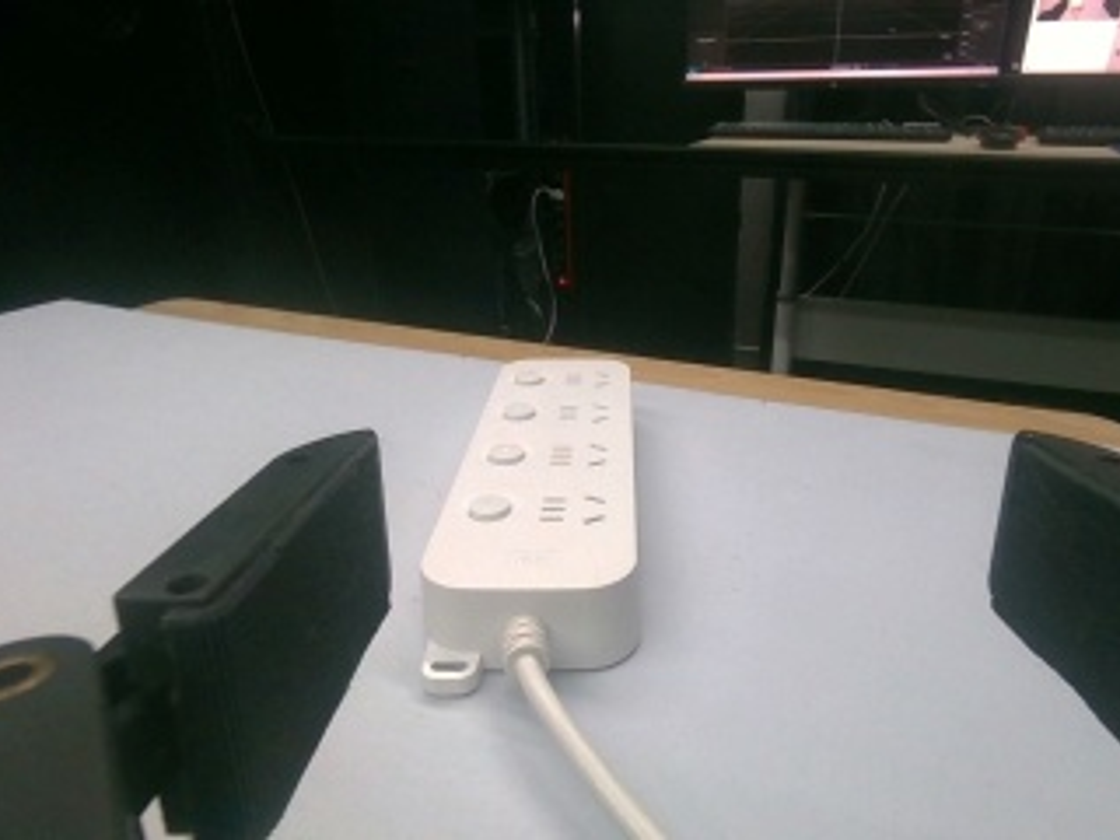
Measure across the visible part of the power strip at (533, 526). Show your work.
Physical size: about 6.7 cm
Opposite edges: (435, 526), (635, 526)
Size in the image = 635 - 435 = 200 px
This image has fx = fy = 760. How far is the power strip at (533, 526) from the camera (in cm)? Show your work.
Depth = focal length * physical size / size in the image = 760 * 6.7 / 200 = 25.5 cm
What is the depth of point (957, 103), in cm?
158.2
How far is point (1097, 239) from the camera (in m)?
1.807
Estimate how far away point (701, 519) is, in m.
0.320
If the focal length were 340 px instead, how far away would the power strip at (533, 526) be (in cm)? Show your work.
Depth = focal length * physical size / size in the image = 340 * 6.7 / 200 = 11.4 cm
